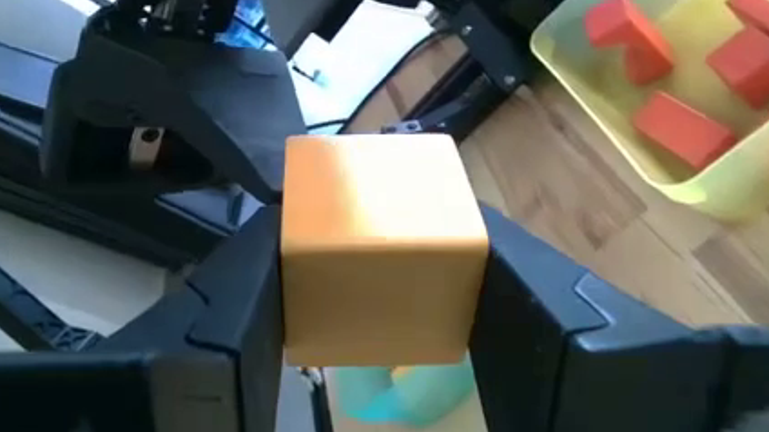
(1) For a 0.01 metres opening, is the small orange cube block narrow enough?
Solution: no
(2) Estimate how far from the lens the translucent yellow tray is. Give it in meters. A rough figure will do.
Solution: The translucent yellow tray sits about 0.39 metres away.
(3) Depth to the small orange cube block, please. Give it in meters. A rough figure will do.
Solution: Close to 0.09 metres.
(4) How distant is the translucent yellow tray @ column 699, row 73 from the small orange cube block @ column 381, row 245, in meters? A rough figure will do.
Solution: Straight line: 0.40 metres.
